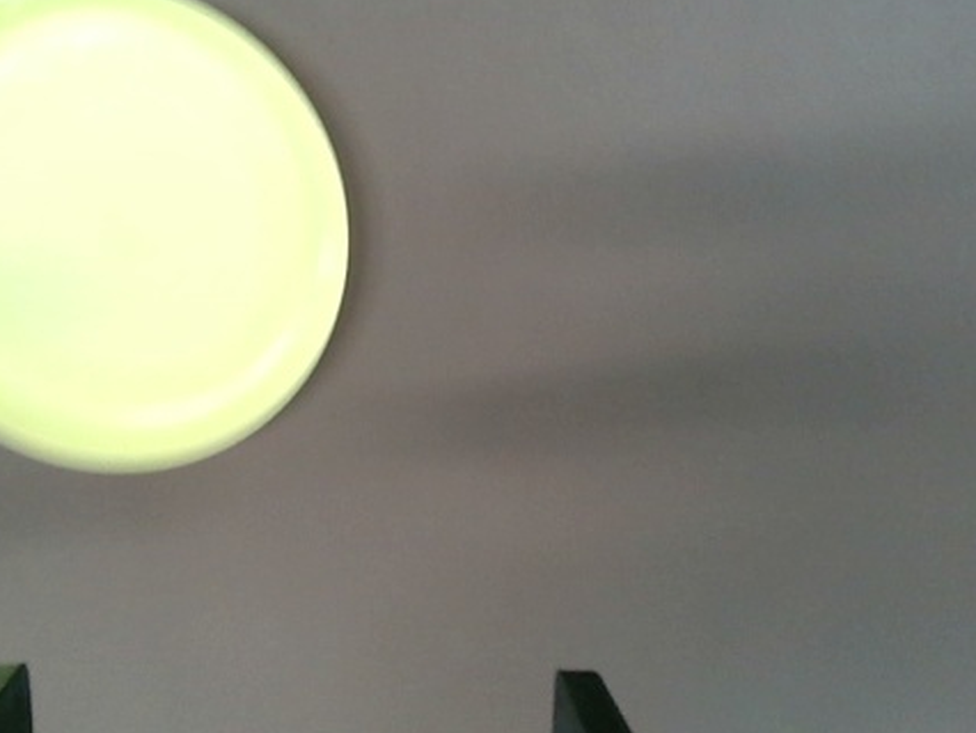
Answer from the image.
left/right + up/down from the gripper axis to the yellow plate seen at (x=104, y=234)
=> Left: 0.088 meters, up: 0.091 meters
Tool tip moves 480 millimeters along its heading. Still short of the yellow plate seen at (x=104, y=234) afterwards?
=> No
